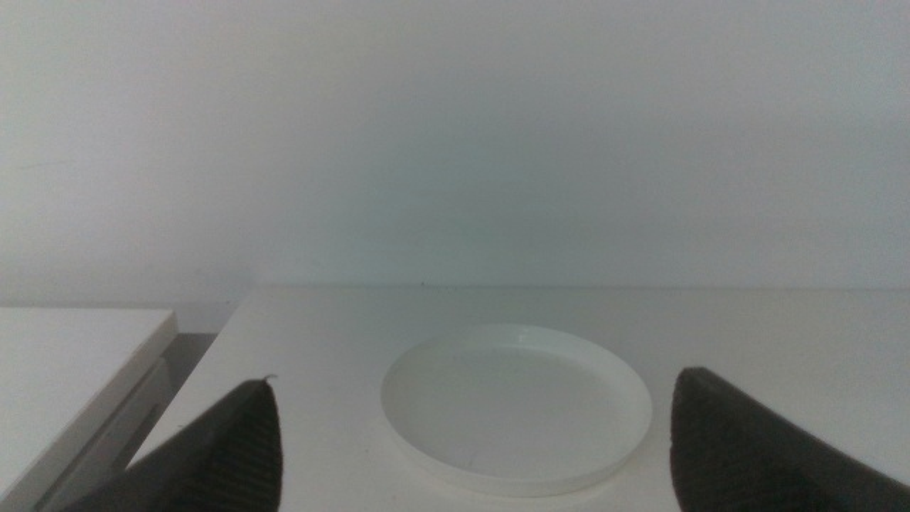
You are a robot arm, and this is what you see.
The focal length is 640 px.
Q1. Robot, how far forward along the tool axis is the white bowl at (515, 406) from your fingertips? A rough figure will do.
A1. Around 29 centimeters to go.

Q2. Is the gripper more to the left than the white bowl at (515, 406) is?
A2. yep

